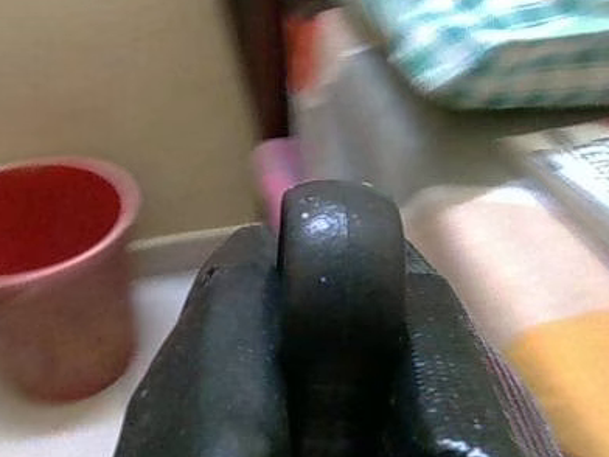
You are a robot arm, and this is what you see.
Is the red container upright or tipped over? Upright
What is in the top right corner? It is a blurry teal and white checkered item.
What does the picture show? A blurry indoor view shows a shiny black gripper-like part in the middle, an open-topped reddish container on the left, and patterned and coloured items on the right.
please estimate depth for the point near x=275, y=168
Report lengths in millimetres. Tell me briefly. Around 822 millimetres.
